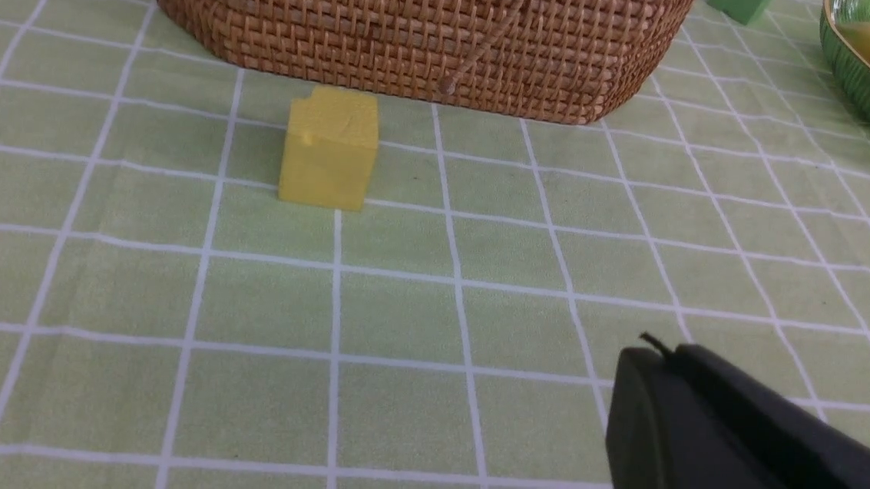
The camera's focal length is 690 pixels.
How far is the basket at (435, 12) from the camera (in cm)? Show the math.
True size ≈ 24.6 cm
Opposite edges: (185, 30), (677, 30)
Size in the image = 677 - 185 = 492 px
Depth = focal length · true size / size in the image = 690 · 24.6 / 492 = 34.5 cm
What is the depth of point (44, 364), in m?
0.206
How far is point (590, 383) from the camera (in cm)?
26.3
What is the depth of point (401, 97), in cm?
36.0
